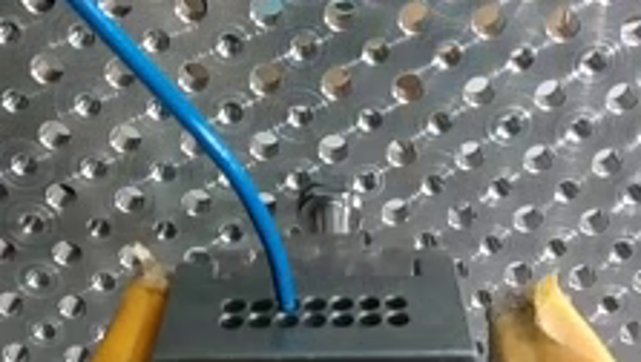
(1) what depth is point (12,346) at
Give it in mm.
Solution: 289 mm
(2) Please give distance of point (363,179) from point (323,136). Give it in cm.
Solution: 1.9 cm
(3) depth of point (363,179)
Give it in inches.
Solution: 10.2 in
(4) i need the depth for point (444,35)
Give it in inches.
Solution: 9.3 in
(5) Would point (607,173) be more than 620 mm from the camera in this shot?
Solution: No
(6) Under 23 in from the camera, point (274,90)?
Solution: Yes
